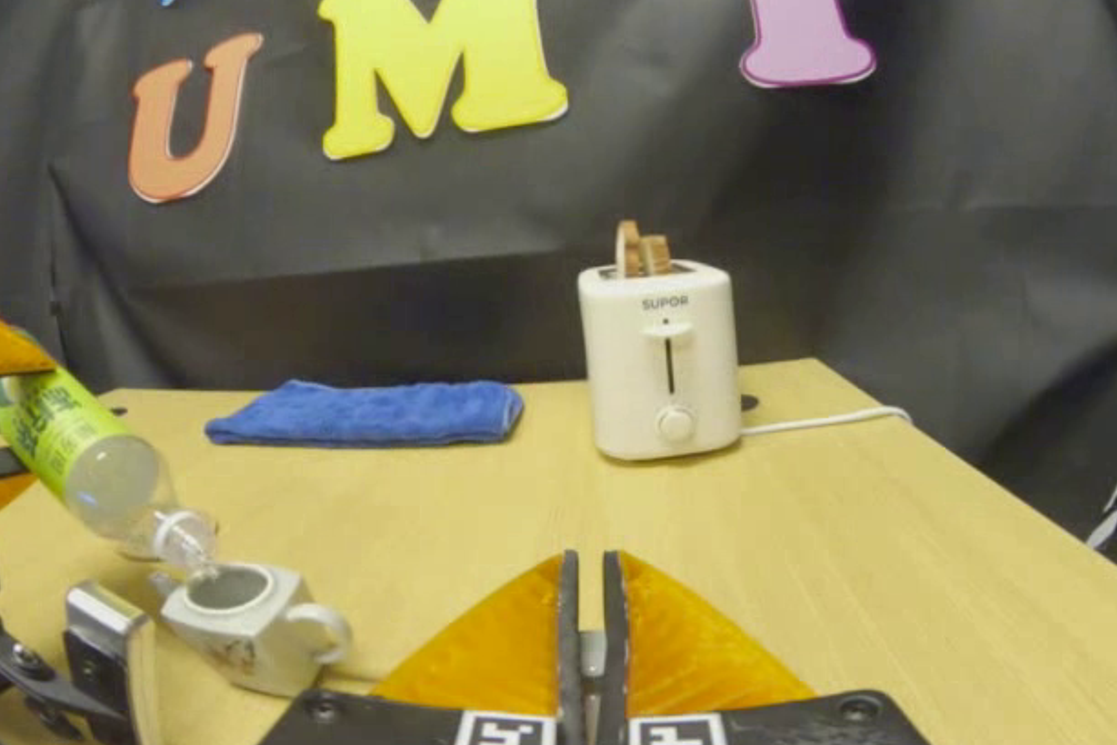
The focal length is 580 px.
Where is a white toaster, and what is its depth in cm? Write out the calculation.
Position in the image: (656, 320)
Endpoints: (589, 366), (736, 351)
Size in pixels = √((736 − 589)² + (366 − 351)²) = 148 px
Physical size ≈ 11.9 cm
Depth = focal length × physical size ÷ size in pixels = 580 × 11.9 ÷ 148 = 46.6 cm
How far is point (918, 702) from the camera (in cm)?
15.1
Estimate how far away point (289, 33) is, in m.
0.726
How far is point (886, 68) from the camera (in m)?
0.572
